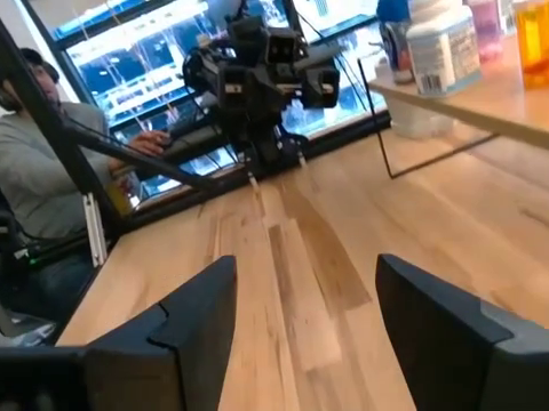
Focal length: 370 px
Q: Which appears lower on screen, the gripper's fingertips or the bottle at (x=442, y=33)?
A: the gripper's fingertips
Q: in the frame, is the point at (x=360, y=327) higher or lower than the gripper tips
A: lower
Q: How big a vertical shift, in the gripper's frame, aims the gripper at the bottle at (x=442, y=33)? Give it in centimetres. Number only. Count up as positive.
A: +8
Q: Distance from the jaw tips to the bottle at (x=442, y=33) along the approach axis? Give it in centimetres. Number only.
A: 23
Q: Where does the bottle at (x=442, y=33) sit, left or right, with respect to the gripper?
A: right
